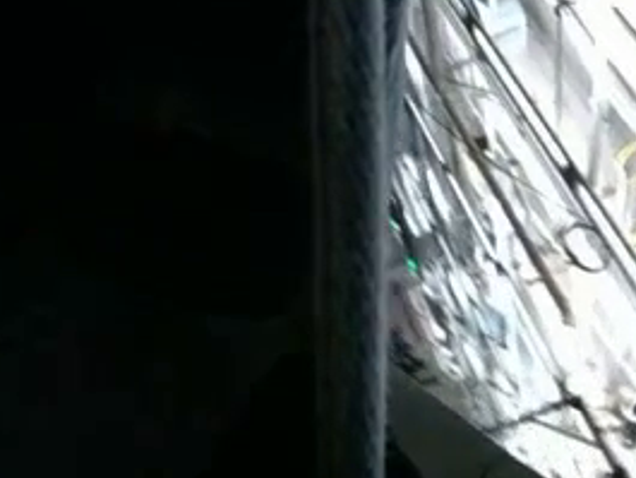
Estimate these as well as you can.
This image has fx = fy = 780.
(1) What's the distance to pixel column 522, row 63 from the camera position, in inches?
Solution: That's 198.1 inches.
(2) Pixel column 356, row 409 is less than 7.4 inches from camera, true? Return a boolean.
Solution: True
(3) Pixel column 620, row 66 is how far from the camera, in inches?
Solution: 168.6 inches, roughly.
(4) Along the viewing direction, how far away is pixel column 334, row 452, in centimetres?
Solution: The depth is 7.3 centimetres.
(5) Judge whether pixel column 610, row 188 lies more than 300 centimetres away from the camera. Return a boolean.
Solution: True
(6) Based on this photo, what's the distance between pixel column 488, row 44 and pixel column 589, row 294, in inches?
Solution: It's about 70.6 inches.
